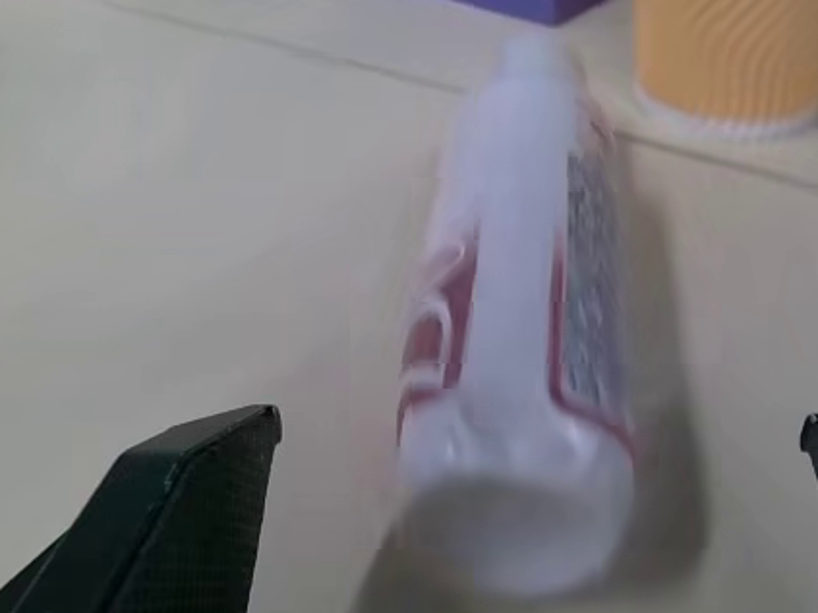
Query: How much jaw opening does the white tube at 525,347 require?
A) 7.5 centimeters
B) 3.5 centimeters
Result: B
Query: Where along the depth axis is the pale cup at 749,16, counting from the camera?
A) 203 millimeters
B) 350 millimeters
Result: A
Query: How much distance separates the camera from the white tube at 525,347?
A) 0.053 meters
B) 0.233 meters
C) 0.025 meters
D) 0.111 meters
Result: D
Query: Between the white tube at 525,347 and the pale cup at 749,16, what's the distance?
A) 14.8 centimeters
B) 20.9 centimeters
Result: A
